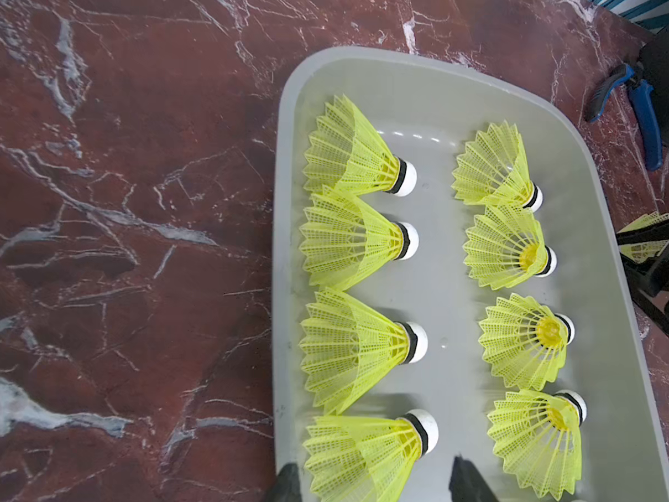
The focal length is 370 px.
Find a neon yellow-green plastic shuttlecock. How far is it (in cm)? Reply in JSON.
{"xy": [534, 431], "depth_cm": 27.1}
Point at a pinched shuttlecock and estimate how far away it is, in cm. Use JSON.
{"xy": [364, 453], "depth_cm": 18.1}
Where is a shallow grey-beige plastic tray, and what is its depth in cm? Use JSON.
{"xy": [423, 99], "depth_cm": 28.1}
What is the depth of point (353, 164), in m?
0.226
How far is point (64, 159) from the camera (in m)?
0.213
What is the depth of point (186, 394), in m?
0.208
